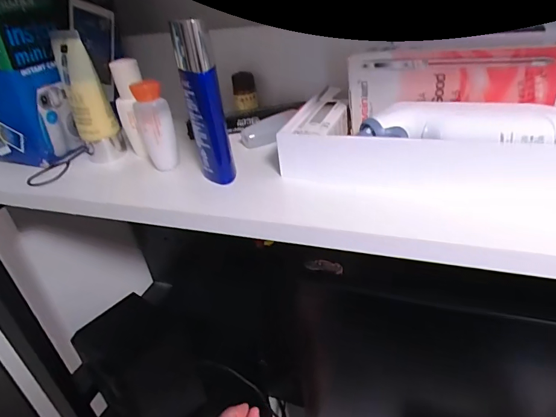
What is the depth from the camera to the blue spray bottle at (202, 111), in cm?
26.8
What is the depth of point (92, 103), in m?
0.321
